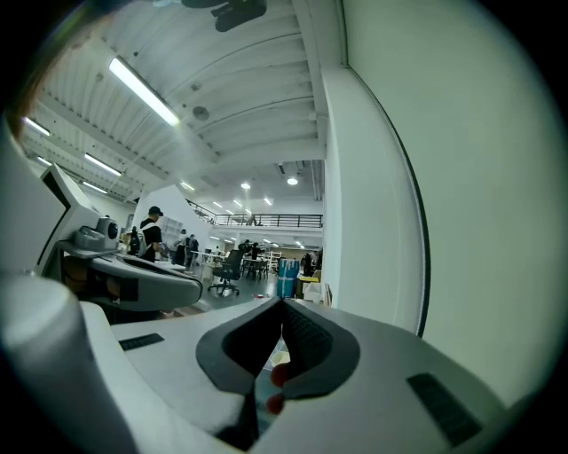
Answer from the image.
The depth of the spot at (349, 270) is 29.6 cm.
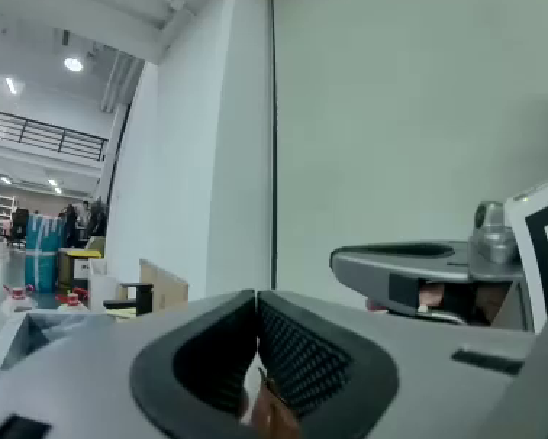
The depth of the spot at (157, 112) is 129.6 cm.
